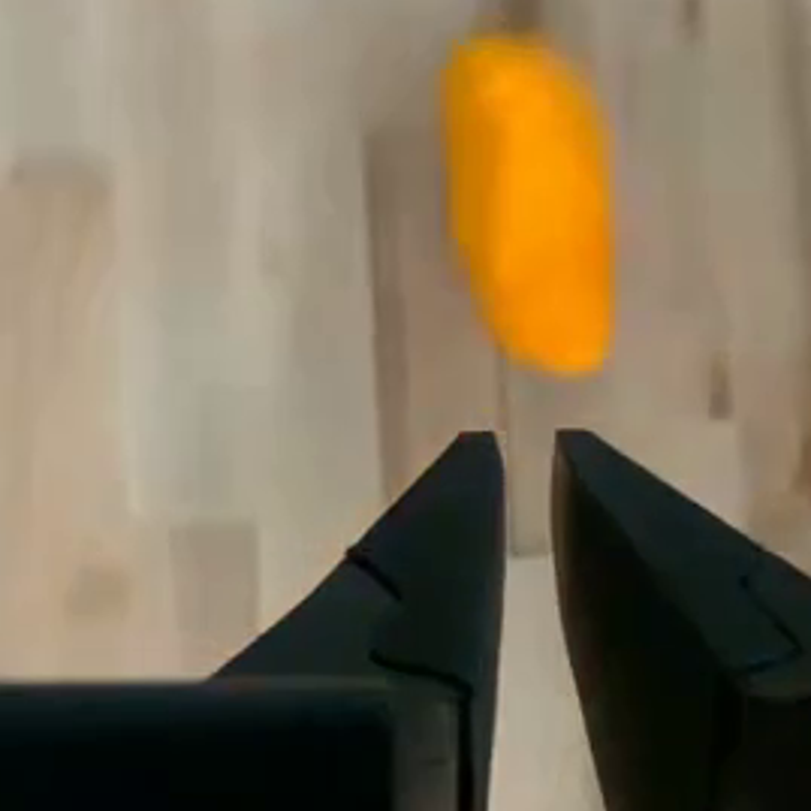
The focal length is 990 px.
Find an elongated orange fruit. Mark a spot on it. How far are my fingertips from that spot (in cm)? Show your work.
Where the fingertips would meet: at (549, 485), depth ≈ 10.9 cm
Elongated orange fruit: at (529, 182), depth ≈ 31.1 cm
Ahead = object depth - fingertip depth = 31.1 - 10.9 = 20.2 cm
Right of the fingertips ≈ 1.3 cm
Down from the fingertips ≈ -6.1 cm
Straight-line distance = √(ahead² + right² + down²) = √(20.2² + 1.3² + (-6.1)²) = 21.1 cm
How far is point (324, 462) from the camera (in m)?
0.34
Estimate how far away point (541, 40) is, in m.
0.36
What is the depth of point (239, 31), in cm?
35.0
